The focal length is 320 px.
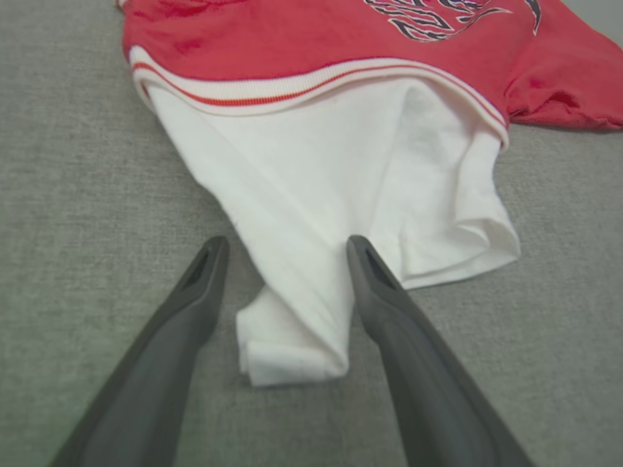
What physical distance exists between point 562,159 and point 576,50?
0.273 feet

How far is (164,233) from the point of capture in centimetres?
9.5

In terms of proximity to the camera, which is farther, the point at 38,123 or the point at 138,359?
the point at 38,123

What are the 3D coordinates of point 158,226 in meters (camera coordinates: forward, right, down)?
(0.096, -0.047, -0.002)

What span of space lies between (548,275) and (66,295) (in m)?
0.17

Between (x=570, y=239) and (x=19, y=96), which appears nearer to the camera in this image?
(x=19, y=96)

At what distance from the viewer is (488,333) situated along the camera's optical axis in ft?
0.35

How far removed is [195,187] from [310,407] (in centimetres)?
7.7

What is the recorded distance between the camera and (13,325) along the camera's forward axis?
2.90 inches

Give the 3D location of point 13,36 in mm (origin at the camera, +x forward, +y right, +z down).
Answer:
(120, -120, -80)

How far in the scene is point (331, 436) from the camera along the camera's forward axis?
81 mm

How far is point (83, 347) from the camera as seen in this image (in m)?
0.08

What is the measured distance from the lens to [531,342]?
10.8 centimetres

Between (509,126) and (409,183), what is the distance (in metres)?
0.09

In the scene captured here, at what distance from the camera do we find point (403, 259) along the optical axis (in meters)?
0.11

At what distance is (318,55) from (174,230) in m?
0.10

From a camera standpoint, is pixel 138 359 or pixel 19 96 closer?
pixel 138 359

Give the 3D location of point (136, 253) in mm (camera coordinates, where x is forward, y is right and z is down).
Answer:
(90, -51, 6)

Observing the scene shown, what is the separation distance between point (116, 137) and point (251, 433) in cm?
10.3

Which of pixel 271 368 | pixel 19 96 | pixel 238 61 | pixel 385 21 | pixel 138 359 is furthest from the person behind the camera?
pixel 385 21

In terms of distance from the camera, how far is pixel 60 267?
0.272ft

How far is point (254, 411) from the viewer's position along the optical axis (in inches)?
3.12

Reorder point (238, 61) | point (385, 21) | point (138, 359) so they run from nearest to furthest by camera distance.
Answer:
point (138, 359)
point (238, 61)
point (385, 21)
